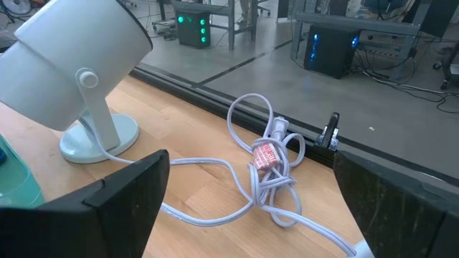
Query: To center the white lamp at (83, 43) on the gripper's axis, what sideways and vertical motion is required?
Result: 16.2cm left / 5.6cm up
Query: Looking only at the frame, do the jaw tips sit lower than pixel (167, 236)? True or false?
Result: false
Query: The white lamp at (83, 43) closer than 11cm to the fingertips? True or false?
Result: false
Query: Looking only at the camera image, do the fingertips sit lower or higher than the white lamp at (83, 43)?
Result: lower
